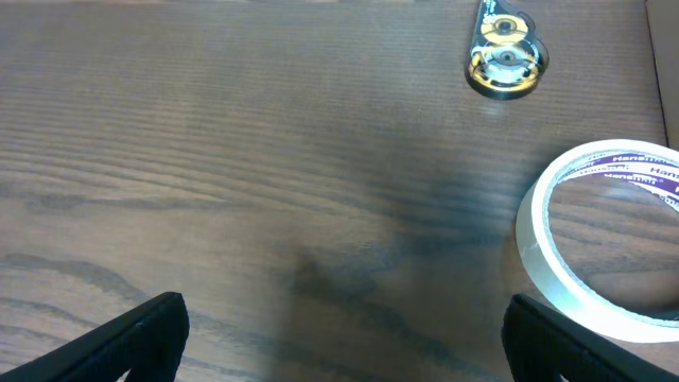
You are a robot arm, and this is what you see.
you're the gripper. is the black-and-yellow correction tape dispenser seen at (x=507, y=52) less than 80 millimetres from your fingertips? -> Nope.
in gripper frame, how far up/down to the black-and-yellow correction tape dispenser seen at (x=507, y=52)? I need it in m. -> up by 0.056
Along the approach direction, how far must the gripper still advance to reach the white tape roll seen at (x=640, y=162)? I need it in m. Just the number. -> 0.086
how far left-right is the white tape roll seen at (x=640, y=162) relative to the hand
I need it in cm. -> right by 14.7
